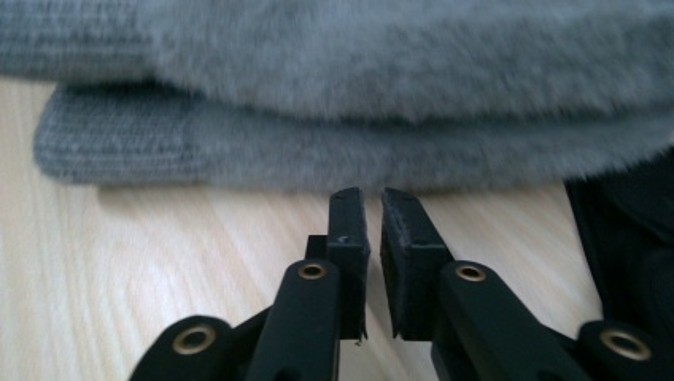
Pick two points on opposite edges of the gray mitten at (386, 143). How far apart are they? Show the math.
Physical size ≈ 20.0 cm
Edges: (37, 132), (657, 152)
Size in pixels = √((657 − 37)² + (152 − 132)²) = 620 px
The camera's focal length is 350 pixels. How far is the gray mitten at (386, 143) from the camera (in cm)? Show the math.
Depth = focal length × physical size ÷ size in pixels = 350 × 20.0 ÷ 620 = 11.3 cm
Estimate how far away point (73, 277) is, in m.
0.124
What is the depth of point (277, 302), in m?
0.059
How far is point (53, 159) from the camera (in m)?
0.118
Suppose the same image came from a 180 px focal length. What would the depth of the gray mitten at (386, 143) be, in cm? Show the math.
Depth = focal length × physical size ÷ size in pixels = 180 × 20.0 ÷ 620 = 5.8 cm
